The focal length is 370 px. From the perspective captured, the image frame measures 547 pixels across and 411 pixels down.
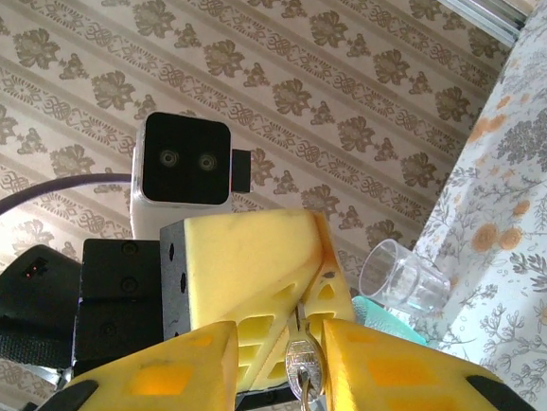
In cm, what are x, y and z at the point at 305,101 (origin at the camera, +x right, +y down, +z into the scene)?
(5.7, -18.6, 65.8)

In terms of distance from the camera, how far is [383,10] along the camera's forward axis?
668 mm

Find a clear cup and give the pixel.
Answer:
[405, 277]

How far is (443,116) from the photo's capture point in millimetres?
687

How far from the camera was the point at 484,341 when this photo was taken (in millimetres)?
384

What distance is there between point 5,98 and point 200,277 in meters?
0.689

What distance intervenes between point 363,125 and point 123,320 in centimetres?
60.9

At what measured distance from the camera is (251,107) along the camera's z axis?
64.8 centimetres

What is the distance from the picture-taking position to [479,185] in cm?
51.9

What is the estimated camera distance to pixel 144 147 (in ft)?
0.539

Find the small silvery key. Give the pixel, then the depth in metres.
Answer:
(302, 364), 0.094 metres

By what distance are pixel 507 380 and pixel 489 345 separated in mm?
41

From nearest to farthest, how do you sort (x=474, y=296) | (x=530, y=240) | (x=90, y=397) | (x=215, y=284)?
(x=90, y=397)
(x=215, y=284)
(x=530, y=240)
(x=474, y=296)

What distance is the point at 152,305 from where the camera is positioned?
0.466ft

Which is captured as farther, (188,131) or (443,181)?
(443,181)

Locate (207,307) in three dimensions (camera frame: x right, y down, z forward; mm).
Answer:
(-16, 25, 92)

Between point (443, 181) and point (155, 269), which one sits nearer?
point (155, 269)

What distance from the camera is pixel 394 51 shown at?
0.673m

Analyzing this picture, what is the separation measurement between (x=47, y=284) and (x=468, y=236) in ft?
1.573
